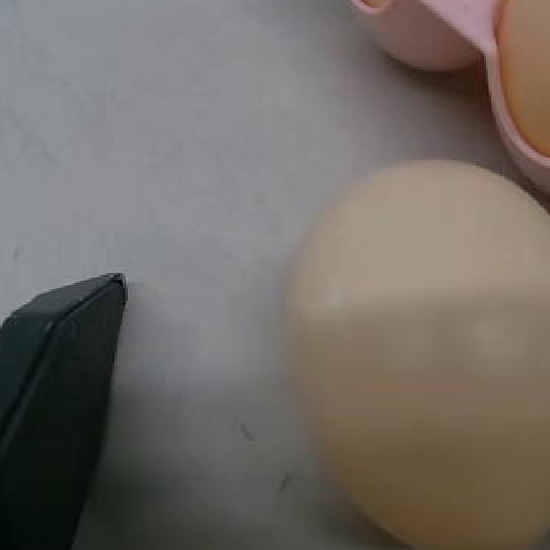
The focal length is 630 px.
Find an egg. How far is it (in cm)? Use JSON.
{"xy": [451, 342], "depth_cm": 6.6}
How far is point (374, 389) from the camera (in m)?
0.068
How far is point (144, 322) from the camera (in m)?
0.103
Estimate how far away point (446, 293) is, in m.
0.068
